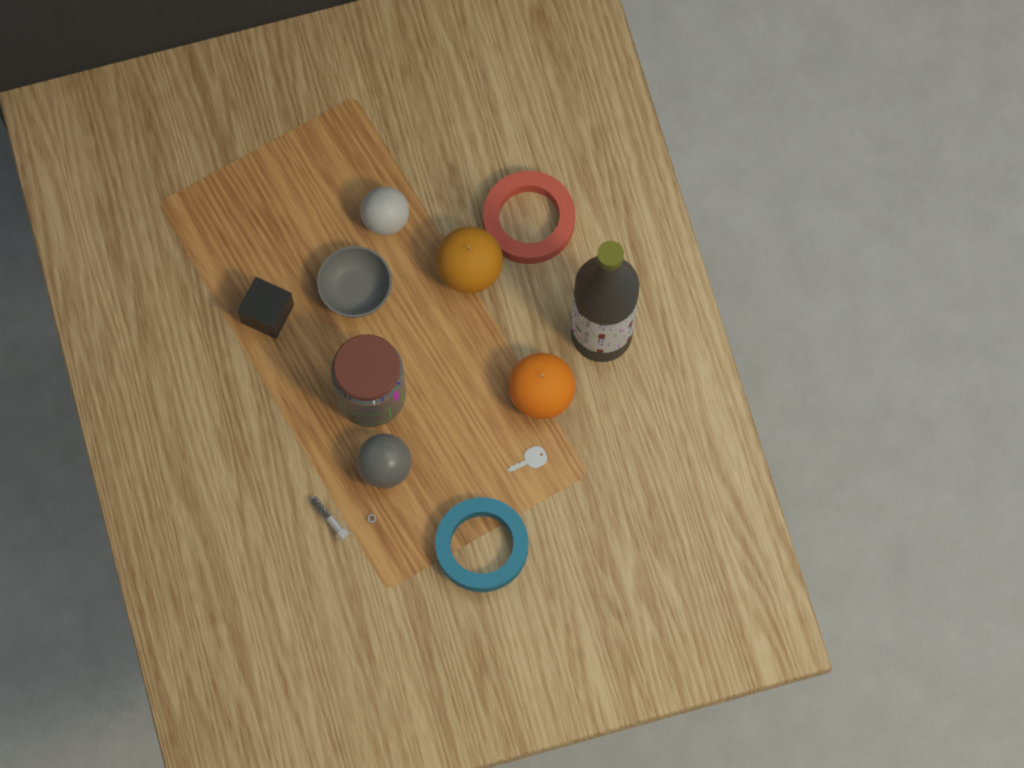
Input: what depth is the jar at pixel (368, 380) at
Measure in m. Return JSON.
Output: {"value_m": 3.37}
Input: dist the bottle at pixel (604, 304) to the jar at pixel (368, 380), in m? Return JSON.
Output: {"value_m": 0.30}
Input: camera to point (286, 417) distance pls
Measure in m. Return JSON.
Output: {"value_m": 3.48}
